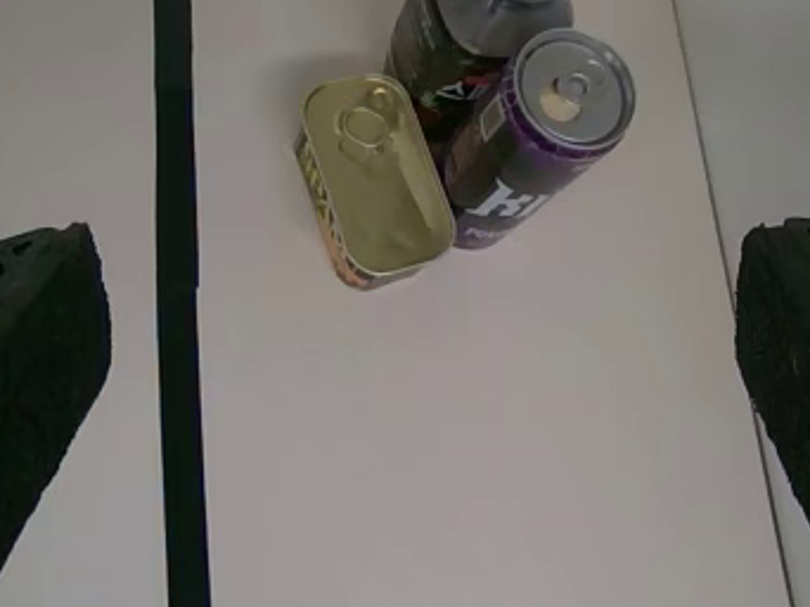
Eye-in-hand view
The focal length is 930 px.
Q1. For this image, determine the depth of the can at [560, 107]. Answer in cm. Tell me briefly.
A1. From where the picture was taken, the can at [560, 107] is about 38.1 centimeters away.

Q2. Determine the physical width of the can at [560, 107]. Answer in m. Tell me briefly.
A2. From the image, the width of the can at [560, 107] is estimated at 0.049 meters.

